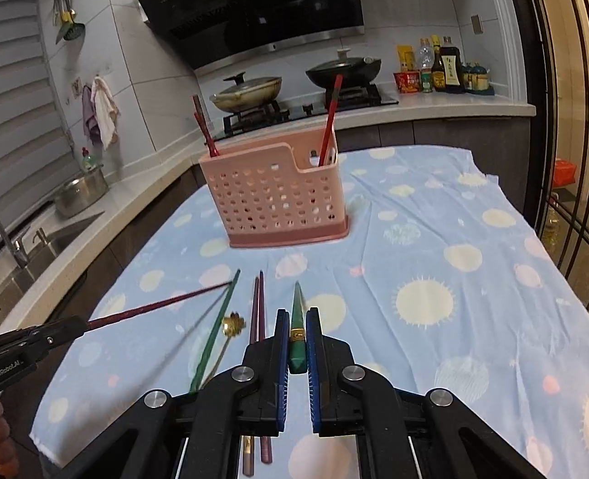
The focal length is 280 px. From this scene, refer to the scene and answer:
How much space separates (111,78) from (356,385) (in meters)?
1.243

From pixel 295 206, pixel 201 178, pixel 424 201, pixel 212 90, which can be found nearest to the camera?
pixel 295 206

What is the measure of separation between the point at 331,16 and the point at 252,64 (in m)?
0.477

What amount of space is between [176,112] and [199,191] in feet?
2.151

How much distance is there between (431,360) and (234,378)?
20.0cm

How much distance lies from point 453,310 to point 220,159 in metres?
0.325

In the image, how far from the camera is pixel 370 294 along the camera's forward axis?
0.290 metres

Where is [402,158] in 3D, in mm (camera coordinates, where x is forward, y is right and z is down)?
(579, 238, -182)

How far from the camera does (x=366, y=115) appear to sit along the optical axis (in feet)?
2.710

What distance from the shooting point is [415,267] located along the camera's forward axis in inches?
11.96

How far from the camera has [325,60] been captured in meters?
1.213

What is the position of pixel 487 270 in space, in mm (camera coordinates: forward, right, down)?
(268, 220, 33)

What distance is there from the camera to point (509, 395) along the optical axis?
150 mm

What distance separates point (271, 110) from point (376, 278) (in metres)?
1.211

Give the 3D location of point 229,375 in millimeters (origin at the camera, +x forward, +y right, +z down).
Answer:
(73, -19, 39)

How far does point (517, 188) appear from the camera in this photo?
87.9 centimetres

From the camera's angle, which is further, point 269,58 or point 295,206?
point 269,58

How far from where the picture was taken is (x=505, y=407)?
14.4 cm

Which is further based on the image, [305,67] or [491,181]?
[305,67]

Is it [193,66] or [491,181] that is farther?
[193,66]

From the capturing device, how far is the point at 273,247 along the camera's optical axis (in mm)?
411

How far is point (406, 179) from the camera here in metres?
0.496

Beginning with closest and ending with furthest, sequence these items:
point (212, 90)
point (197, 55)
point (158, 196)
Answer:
point (158, 196) < point (197, 55) < point (212, 90)
